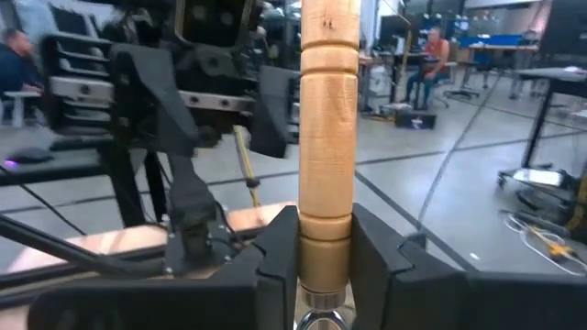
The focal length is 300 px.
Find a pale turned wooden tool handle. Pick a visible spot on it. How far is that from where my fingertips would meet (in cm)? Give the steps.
Where the fingertips would meet: pixel (319, 217), depth ~ 10.9 cm
Pale turned wooden tool handle: pixel (328, 15), depth ~ 8.5 cm
Ahead = object depth - fingertip depth = 8.5 - 10.9 = -2.4 cm
Right of the fingertips ~ 0.0 cm
Down from the fingertips ~ -6.2 cm
Total distance = sqrt(ahead**2 + right**2 + down**2) = sqrt((-2.4)**2 + 0.0**2 + (-6.2)**2) = 6.6 cm
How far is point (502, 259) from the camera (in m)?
1.811
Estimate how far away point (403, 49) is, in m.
4.587
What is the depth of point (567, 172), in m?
2.461
